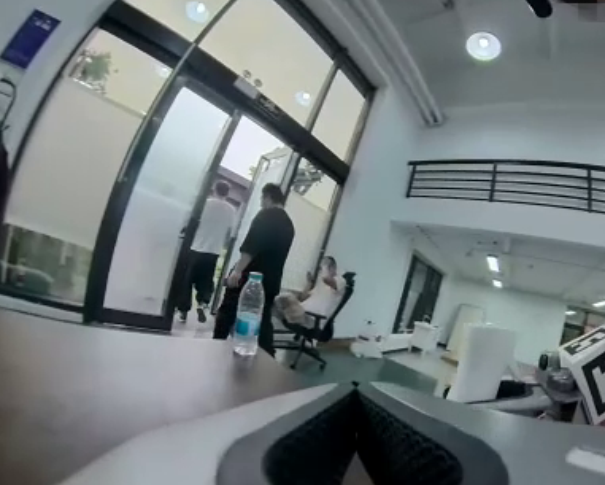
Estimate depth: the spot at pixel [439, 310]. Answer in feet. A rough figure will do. 21 feet
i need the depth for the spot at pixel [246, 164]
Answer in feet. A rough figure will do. 10 feet
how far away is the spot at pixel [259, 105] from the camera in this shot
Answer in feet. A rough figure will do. 8 feet
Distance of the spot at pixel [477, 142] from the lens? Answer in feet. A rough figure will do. 11 feet
